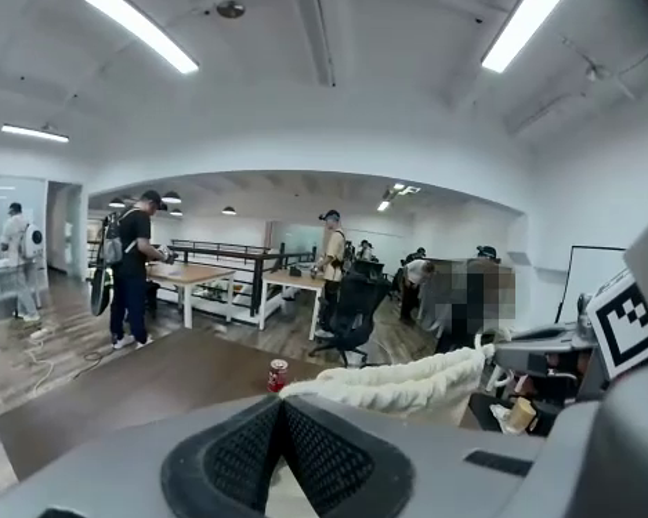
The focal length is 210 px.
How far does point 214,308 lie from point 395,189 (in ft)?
14.880

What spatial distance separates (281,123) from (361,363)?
3.114 meters

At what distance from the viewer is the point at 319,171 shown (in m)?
2.588

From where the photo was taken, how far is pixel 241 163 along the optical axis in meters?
2.599

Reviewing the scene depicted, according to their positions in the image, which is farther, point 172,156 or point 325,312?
point 172,156

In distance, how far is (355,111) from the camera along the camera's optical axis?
245.5cm

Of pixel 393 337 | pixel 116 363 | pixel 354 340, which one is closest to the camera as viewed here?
pixel 116 363

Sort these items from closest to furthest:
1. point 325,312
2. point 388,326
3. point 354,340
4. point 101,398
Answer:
point 101,398, point 354,340, point 325,312, point 388,326

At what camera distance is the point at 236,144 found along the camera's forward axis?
258.1 centimetres

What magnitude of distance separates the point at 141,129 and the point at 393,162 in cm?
415.3

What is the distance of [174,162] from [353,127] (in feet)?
8.700

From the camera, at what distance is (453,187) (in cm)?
241.7

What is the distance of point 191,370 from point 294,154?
2.651 metres

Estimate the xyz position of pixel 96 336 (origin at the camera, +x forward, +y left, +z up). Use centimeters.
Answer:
(133.9, 248.1, -77.8)

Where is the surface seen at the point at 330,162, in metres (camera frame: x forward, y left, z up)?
(2.522, -0.111, 1.185)

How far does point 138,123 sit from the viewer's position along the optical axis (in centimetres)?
261.1

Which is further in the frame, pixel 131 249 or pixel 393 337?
pixel 393 337

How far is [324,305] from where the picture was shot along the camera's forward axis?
7.356 ft

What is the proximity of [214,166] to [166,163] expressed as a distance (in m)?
0.983

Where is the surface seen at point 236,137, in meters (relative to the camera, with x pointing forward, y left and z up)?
(2.573, 1.121, 1.733)

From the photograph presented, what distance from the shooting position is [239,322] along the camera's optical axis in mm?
2609

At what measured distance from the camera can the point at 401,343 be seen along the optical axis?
2.978m

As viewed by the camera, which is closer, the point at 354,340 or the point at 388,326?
the point at 354,340
